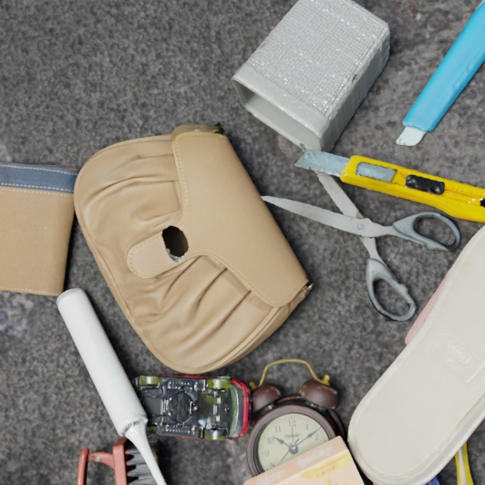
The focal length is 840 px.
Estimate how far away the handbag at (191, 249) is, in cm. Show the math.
Opposite edges: (121, 141), (247, 354)
True size across the view ~ 20.4 cm
Apparent size = sqrt((247 - 121)**2 + (354 - 141)**2) = 247 px
Distance from the camera = focal length * true size / apparent size = 840 * 20.4 / 247 = 69.4 cm
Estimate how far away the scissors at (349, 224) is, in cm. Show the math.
Opposite edges: (268, 195), (405, 321)
True size across the view ~ 15.8 cm
Apparent size = sqrt((405 - 268)**2 + (321 - 195)**2) = 186 px
Distance from the camera = focal length * true size / apparent size = 840 * 15.8 / 186 = 71.4 cm
